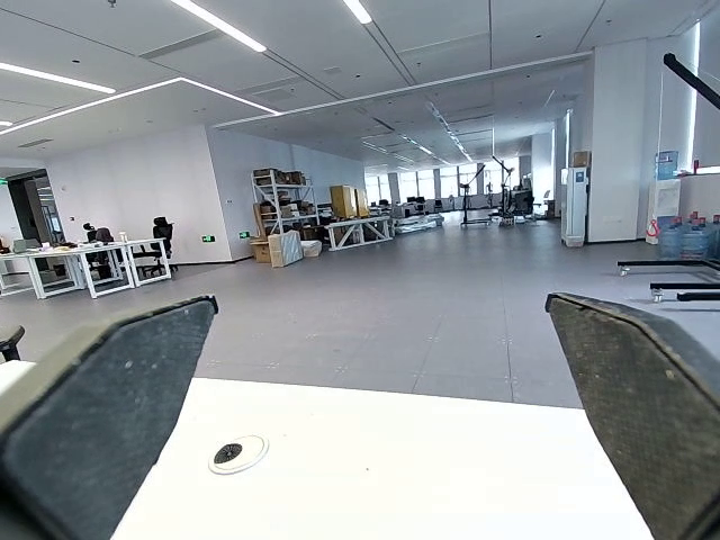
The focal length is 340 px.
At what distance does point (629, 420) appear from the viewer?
0.227ft

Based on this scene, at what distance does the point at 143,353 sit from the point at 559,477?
33.9cm

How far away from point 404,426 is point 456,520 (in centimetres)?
11.7

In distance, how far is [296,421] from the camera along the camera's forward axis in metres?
0.406

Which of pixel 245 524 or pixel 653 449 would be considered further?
pixel 245 524

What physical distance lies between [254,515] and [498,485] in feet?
0.685

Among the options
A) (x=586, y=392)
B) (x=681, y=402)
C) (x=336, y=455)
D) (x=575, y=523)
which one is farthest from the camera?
(x=336, y=455)

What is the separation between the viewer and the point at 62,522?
4.7cm

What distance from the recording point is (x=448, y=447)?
0.340 m

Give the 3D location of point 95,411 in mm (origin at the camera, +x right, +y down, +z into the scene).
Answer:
(-46, 21, 56)

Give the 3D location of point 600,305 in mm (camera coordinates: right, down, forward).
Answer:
(52, 4, 78)

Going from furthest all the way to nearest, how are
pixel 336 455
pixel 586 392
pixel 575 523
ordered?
pixel 336 455, pixel 575 523, pixel 586 392

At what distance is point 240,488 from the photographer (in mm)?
320

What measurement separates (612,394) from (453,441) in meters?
0.307

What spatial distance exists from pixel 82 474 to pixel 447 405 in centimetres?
39.3

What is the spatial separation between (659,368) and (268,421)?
16.55 inches

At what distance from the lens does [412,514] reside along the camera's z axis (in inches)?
10.84

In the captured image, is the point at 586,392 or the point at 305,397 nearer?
the point at 586,392

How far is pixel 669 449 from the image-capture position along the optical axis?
0.199ft

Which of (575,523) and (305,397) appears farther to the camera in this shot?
(305,397)

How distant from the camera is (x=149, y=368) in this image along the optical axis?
0.228 feet

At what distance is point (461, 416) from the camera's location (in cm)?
38.4

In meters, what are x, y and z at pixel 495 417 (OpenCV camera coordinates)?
(0.134, 0.145, 0.376)
